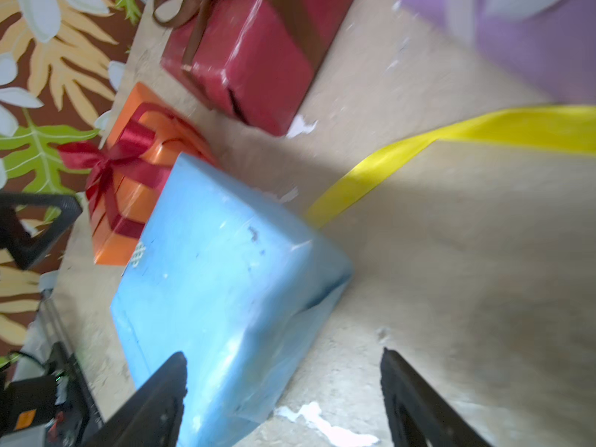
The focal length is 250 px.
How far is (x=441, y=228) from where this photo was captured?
152 millimetres

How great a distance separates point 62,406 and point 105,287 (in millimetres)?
169

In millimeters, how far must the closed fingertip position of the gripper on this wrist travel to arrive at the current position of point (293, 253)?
42

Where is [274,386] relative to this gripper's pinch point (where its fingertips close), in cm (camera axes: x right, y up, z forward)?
(-0.9, -4.3, 5.8)

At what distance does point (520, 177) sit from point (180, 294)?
196 mm

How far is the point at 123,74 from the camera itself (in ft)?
1.815

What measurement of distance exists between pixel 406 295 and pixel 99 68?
0.780 m

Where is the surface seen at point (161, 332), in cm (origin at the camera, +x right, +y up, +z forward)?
(-8.4, -6.2, 14.8)

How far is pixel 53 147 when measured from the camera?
527 mm

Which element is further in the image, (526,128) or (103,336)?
(103,336)

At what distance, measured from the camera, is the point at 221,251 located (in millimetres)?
134

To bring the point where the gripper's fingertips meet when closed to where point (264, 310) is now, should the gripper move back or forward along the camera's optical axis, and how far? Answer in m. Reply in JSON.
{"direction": "forward", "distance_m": 0.020}

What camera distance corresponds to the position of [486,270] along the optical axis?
0.137m

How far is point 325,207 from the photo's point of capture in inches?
7.70

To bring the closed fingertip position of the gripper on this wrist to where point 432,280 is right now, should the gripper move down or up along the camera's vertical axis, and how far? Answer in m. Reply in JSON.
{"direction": "up", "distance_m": 0.020}

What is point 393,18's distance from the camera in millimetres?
197

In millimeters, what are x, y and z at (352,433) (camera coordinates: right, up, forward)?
(32, -118, 154)

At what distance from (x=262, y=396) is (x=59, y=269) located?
0.710 metres

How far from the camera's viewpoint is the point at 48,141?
0.518 metres

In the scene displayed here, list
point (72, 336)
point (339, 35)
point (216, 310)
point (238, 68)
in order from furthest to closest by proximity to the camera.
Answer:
point (72, 336)
point (339, 35)
point (238, 68)
point (216, 310)

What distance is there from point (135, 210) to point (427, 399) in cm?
23.3

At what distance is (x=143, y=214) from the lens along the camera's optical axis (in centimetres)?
21.5

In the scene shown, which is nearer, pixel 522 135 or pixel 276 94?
pixel 522 135

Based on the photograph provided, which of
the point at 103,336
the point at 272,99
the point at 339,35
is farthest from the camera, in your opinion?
the point at 103,336

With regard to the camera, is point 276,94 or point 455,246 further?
point 276,94

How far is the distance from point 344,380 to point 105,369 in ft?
1.169

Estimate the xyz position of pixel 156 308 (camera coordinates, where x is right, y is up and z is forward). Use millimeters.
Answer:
(-91, -51, 155)
